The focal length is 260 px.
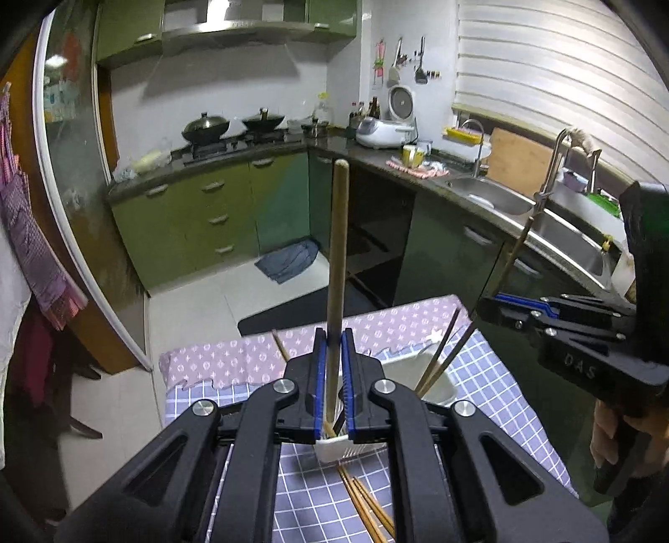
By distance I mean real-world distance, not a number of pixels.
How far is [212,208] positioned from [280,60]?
131.0 cm

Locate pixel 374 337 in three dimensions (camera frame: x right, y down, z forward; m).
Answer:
(0.077, 0.116, 0.457)

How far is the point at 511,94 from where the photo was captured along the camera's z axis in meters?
0.833

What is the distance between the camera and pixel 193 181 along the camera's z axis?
124.4cm

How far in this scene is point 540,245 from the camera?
58.9 centimetres

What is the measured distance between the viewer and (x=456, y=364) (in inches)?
15.91

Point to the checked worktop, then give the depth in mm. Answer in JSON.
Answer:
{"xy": [502, 401], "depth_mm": 333}

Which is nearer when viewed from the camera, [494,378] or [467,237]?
[494,378]

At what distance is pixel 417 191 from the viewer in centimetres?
92.0

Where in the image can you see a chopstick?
[337,267]

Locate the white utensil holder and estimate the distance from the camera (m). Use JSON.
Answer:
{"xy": [399, 371], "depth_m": 0.251}

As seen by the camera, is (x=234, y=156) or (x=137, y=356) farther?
(x=234, y=156)

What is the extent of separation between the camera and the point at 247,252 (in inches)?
68.80

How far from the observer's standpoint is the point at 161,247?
1348 mm

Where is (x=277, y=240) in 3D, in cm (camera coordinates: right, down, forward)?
(-39.9, -24.1, 184.1)

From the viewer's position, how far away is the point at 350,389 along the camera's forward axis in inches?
3.25

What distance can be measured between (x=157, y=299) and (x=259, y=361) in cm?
154.7

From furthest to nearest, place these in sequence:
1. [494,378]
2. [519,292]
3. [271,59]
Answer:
1. [271,59]
2. [519,292]
3. [494,378]

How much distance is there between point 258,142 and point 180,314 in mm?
1219

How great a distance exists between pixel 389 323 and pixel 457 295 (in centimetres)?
59.3
